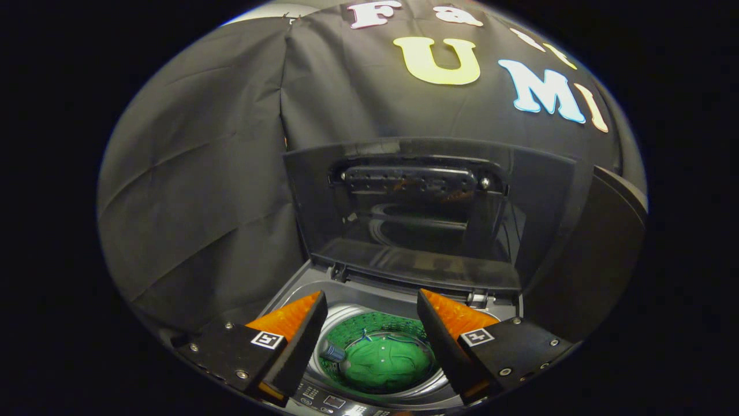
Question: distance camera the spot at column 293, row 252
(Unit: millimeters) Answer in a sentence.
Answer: The distance from the camera to the spot at column 293, row 252 is 742 mm.

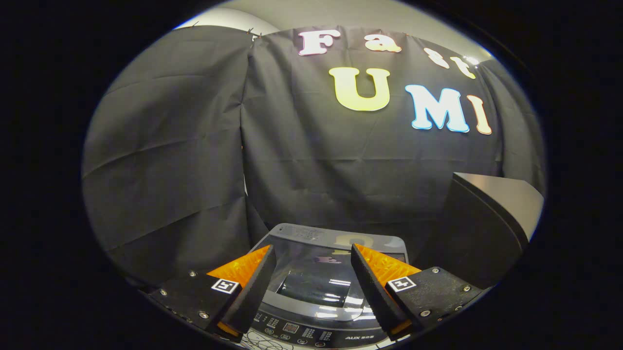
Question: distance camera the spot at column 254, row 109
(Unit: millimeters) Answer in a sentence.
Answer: The distance from the camera to the spot at column 254, row 109 is 702 mm.

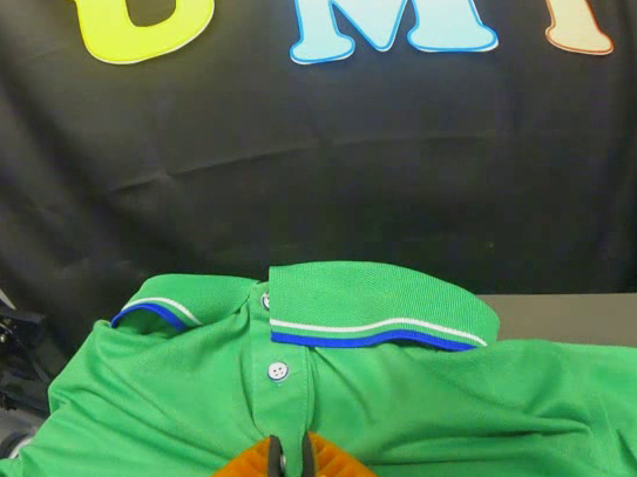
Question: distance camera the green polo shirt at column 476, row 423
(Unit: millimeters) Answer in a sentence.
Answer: The distance from the camera to the green polo shirt at column 476, row 423 is 123 mm.

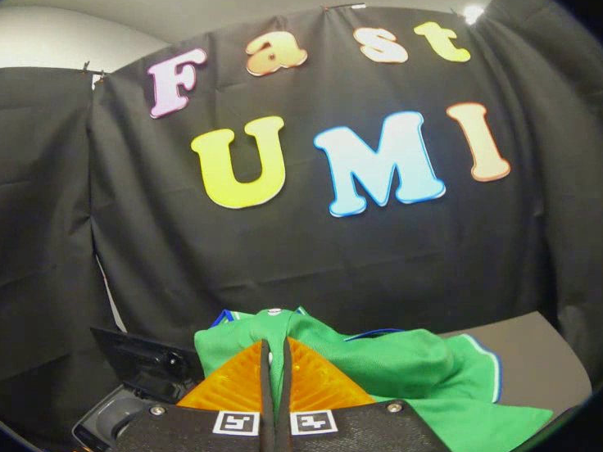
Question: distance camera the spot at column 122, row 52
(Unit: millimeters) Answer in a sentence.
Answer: The distance from the camera to the spot at column 122, row 52 is 1214 mm.

